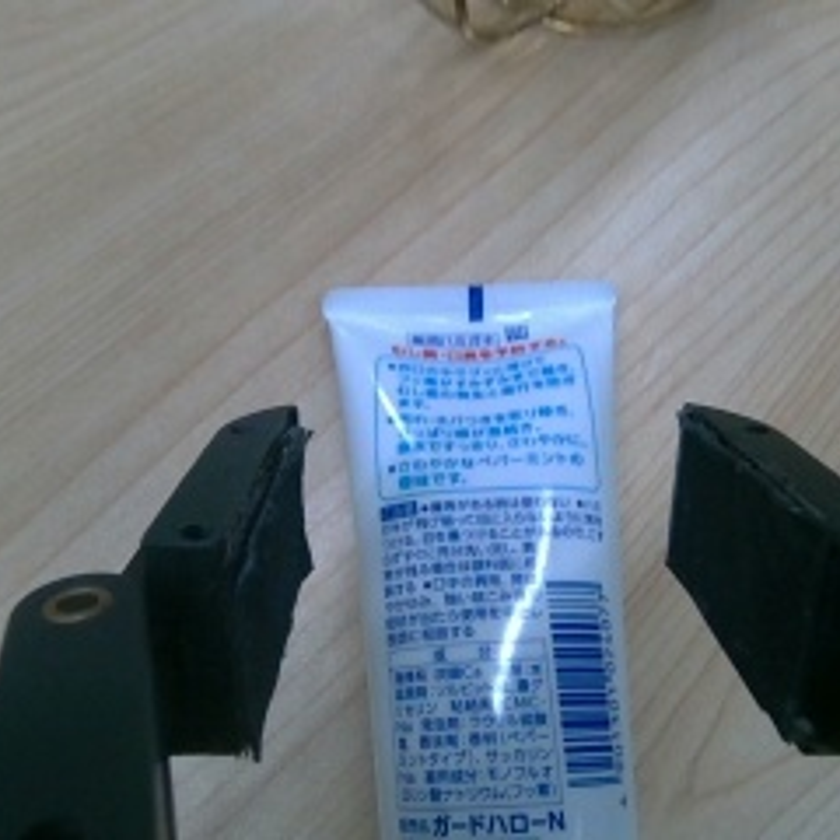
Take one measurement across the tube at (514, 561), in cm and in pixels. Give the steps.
Real size ~ 4.5 cm
Edges: (362, 568), (614, 558)
Size in the image = sqrt((614 - 362)**2 + (568 - 558)**2) = 252 px
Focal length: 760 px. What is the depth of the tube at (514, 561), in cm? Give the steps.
Depth = focal length * real size / size in the image = 760 * 4.5 / 252 = 13.6 cm
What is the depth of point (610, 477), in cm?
14.3
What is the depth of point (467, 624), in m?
0.124
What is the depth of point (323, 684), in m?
0.150
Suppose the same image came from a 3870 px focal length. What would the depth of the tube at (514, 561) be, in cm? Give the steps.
Depth = focal length * real size / size in the image = 3870 * 4.5 / 252 = 69.1 cm
